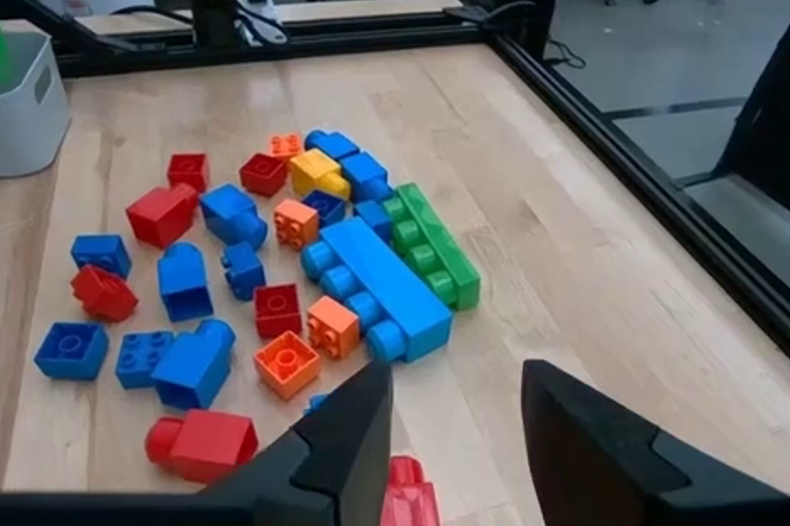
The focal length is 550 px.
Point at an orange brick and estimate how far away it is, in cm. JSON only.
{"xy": [293, 215], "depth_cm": 44.7}
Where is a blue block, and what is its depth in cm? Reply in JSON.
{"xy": [71, 352], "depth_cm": 35.5}
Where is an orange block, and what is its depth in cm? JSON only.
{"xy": [286, 359], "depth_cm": 37.0}
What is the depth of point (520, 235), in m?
0.494
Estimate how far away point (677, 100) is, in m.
2.500
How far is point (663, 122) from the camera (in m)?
2.345
